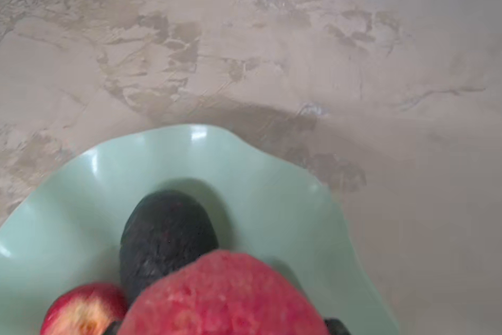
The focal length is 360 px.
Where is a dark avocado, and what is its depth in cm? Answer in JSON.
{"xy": [167, 236], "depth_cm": 19.4}
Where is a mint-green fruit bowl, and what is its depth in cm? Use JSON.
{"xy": [273, 212], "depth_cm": 20.9}
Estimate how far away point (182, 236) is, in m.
0.20
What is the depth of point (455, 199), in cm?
23.3
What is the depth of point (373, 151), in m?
0.26
